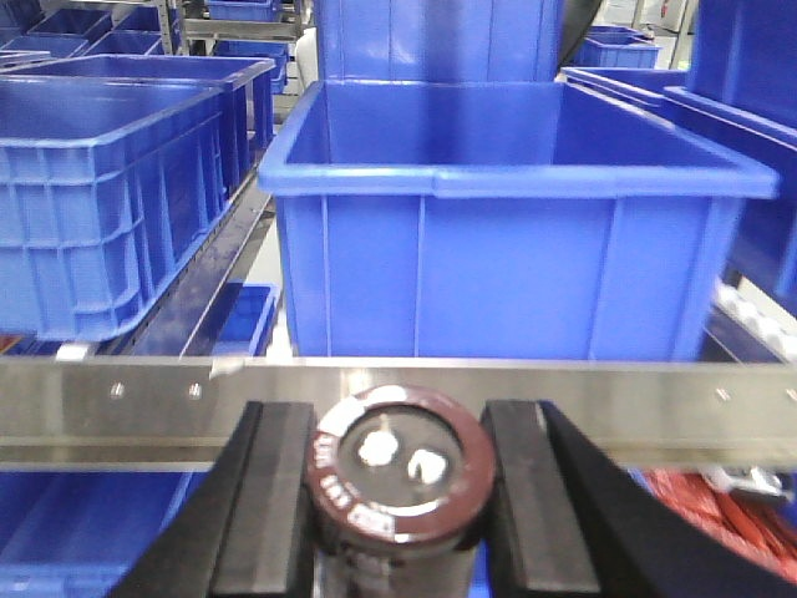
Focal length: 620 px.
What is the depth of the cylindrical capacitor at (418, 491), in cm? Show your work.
Physical size ≈ 2.5 cm
Endpoints: (311, 491), (490, 491)
Size in pixels = 490 - 311 = 179 px
Depth = focal length · physical size / size in pixels = 620 · 2.5 / 179 = 8.7 cm
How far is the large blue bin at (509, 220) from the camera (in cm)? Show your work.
Physical size ≈ 31.7 cm
Endpoints: (278, 216), (735, 224)
Size in pixels = √((735 - 278)² + (224 - 216)²) = 457 px
Depth = focal length · physical size / size in pixels = 620 · 31.7 / 457 = 43.0 cm
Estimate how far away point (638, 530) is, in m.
0.07
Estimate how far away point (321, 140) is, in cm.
71.9
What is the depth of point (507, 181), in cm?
40.3
